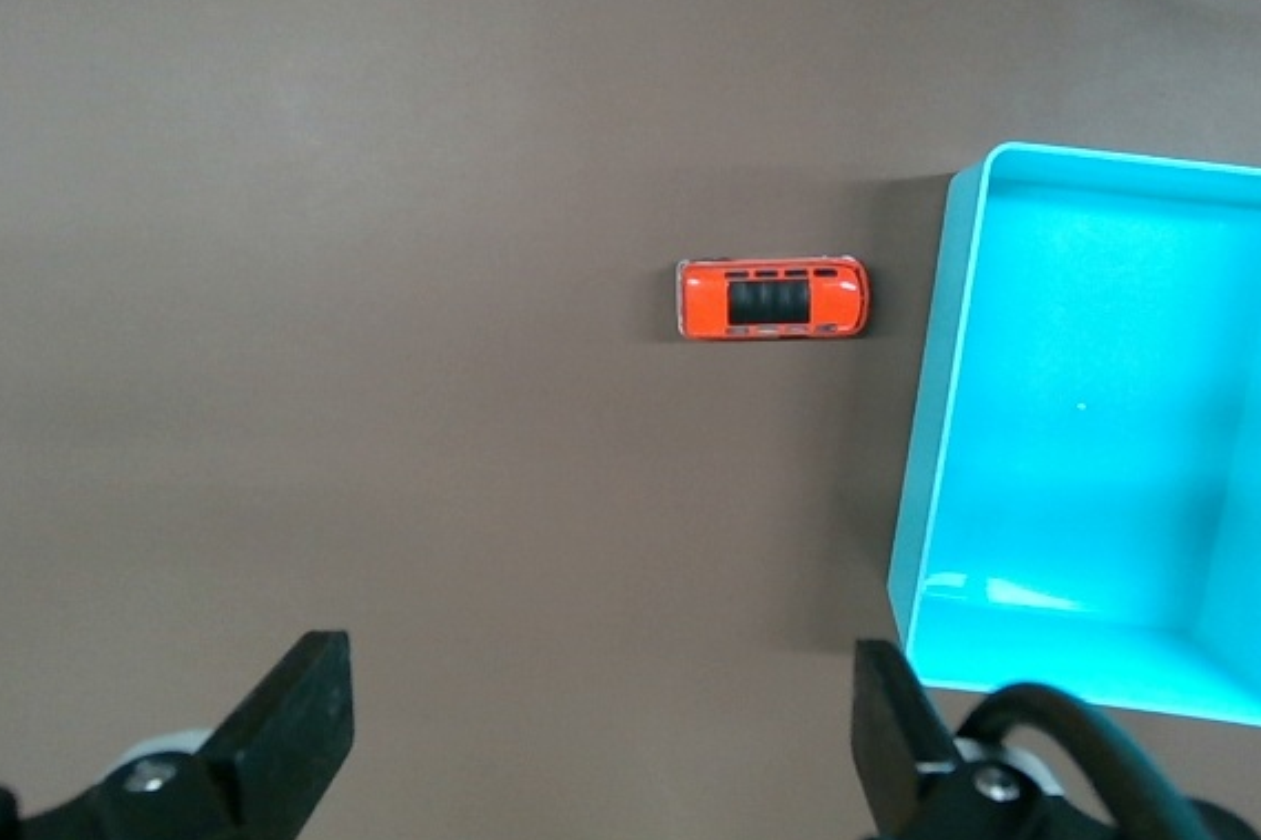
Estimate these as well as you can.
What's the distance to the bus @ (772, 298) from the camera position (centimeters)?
The camera is 53 cm from the bus @ (772, 298).
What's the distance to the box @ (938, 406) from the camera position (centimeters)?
The camera is 51 cm from the box @ (938, 406).
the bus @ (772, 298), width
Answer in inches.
2 in
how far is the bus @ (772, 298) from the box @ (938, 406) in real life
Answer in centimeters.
Close to 12 cm.
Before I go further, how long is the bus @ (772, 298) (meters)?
Approximately 0.12 m.
